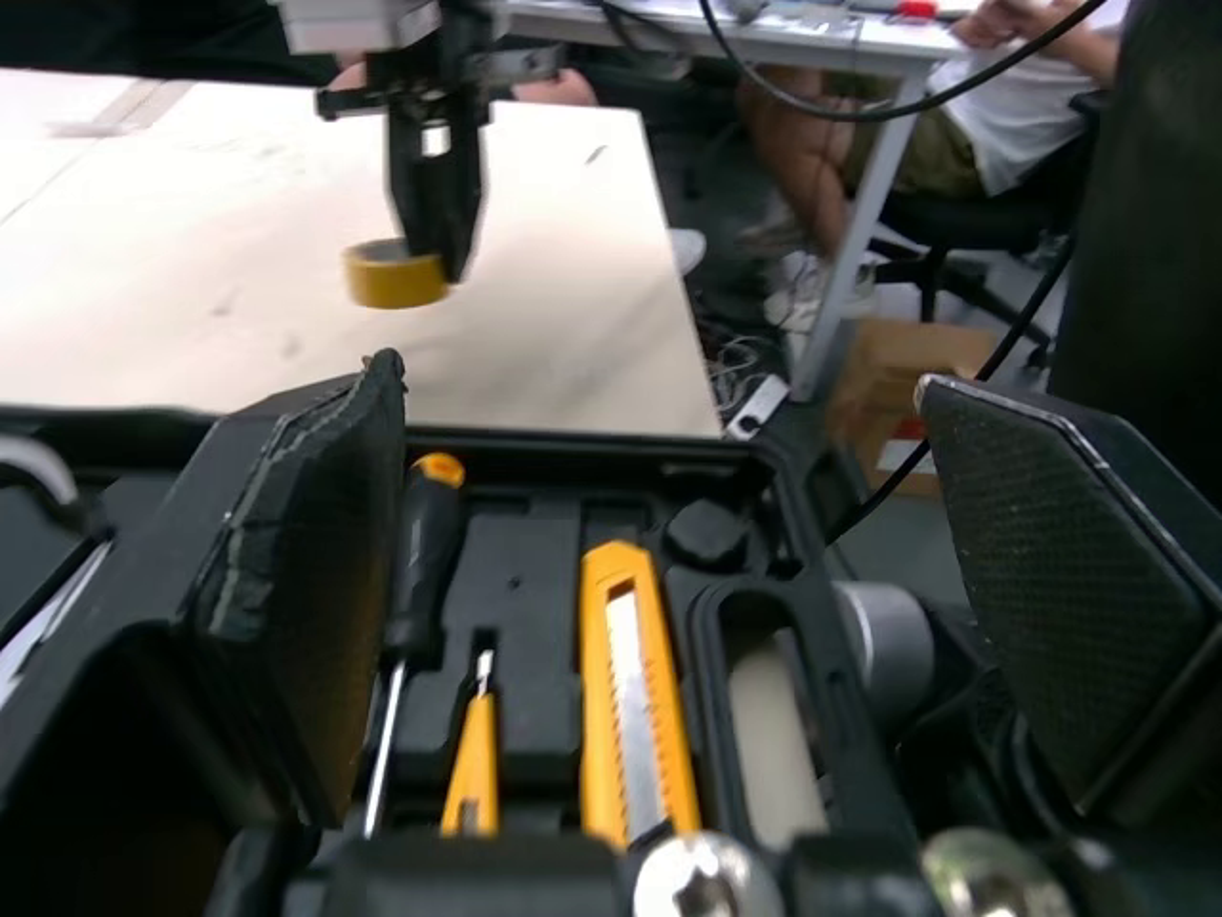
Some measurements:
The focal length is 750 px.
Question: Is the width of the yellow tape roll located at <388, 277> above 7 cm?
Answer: Nope.

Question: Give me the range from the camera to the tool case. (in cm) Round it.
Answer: Roughly 6 cm from the viewpoint.

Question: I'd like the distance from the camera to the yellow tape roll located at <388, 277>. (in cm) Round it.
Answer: About 32 cm.

